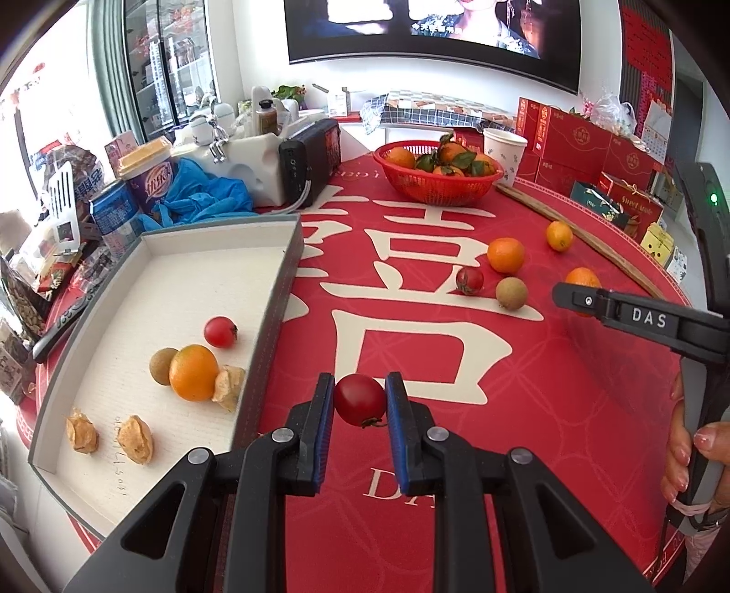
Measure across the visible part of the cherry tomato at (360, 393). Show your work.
Actual span ≈ 2.2 cm
Edge pixels: (360, 373), (360, 427)
Span in pixels = 427 - 373 = 54 px
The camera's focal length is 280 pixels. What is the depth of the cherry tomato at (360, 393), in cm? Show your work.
Distance from the camera = focal length × actual span / span in pixels = 280 × 2.2 / 54 = 11.4 cm
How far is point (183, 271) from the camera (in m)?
0.25
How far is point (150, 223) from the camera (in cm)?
25.3
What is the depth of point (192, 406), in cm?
15.4
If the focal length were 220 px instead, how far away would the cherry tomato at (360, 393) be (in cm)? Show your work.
Distance from the camera = focal length × actual span / span in pixels = 220 × 2.2 / 54 = 9.0 cm
